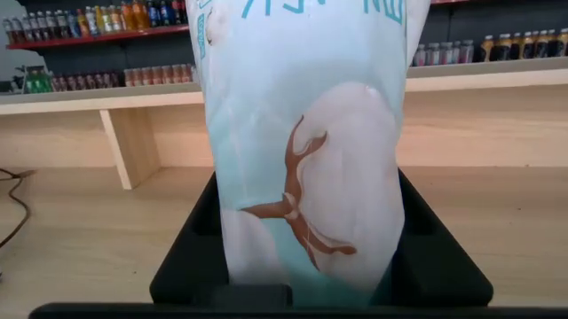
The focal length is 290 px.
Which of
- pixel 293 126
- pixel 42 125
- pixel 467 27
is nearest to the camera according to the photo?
pixel 293 126

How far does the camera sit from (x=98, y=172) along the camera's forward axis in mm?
655

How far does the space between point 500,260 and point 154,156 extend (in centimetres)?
61.5

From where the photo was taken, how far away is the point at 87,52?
2.23 m

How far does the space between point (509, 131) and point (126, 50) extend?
2455 mm

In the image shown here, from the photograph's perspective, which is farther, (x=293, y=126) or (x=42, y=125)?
(x=42, y=125)

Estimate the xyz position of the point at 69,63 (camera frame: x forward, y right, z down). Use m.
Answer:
(2.289, -1.699, -0.770)

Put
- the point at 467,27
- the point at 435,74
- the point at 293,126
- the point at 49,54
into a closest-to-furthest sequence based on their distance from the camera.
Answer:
the point at 293,126 → the point at 435,74 → the point at 467,27 → the point at 49,54

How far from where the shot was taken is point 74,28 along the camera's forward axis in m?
2.00

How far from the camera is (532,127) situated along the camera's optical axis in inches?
18.29

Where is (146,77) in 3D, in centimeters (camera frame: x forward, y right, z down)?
(206.5, -97.4, -58.9)

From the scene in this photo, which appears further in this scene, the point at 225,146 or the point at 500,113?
the point at 500,113

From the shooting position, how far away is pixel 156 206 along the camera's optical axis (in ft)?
1.61

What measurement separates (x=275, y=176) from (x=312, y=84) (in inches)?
0.95

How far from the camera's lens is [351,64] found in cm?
7.1

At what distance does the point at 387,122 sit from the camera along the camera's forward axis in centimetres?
7.3

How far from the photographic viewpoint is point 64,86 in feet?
7.13

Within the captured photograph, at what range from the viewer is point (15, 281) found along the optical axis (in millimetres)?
354

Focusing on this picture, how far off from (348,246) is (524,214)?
1.438 feet

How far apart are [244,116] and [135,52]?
99.44 inches

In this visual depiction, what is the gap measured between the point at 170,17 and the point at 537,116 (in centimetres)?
205.1

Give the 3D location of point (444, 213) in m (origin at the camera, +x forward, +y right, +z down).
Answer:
(0.400, 0.222, 0.075)

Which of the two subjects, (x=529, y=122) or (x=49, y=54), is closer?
(x=529, y=122)
